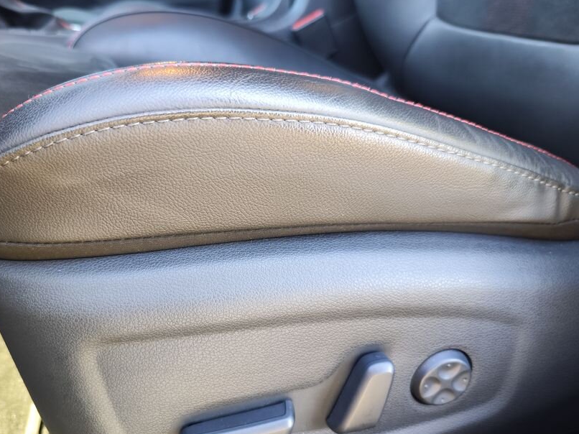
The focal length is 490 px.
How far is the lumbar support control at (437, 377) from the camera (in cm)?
36.1
